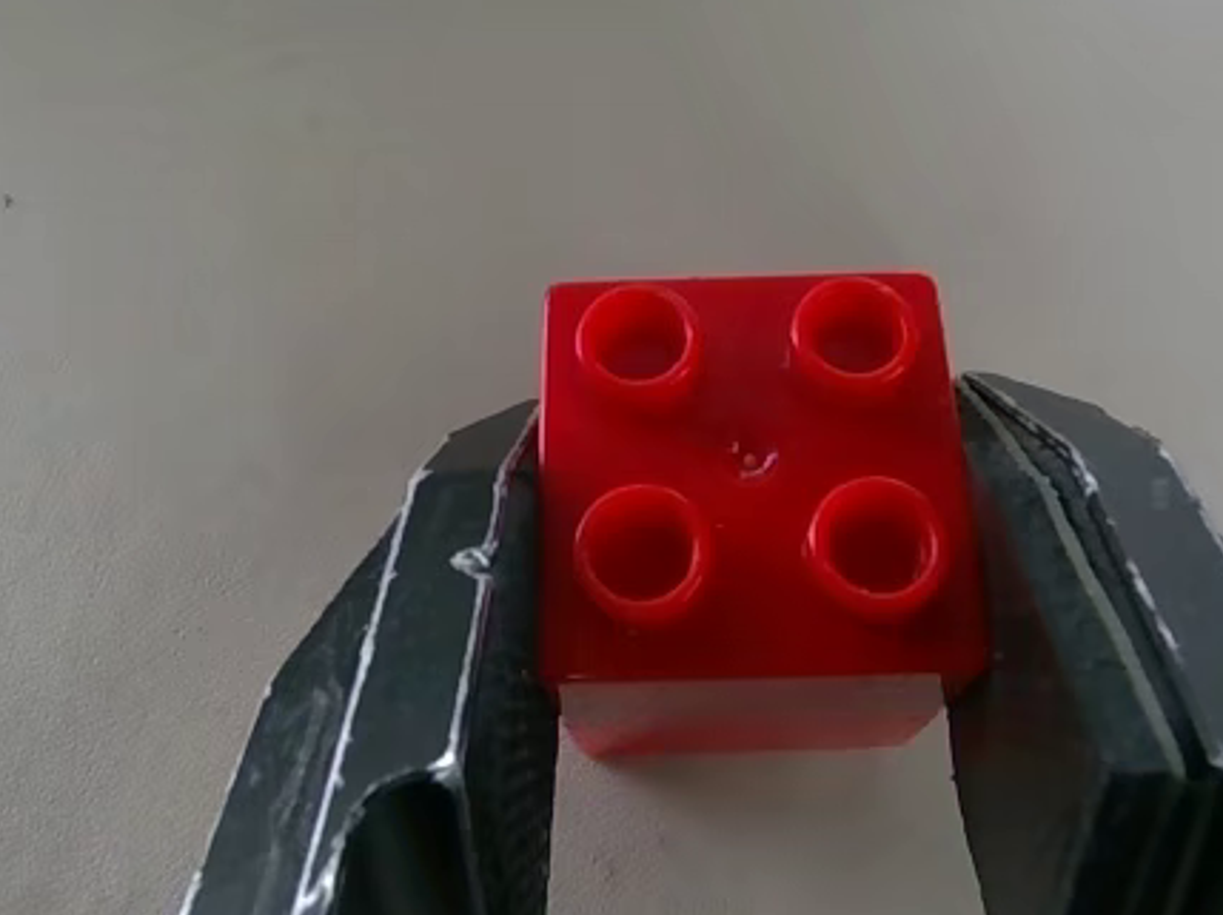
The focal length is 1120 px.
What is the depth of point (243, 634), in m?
0.11
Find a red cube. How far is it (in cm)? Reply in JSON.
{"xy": [751, 494], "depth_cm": 7.9}
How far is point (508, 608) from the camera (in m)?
0.07
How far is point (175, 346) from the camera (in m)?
0.12
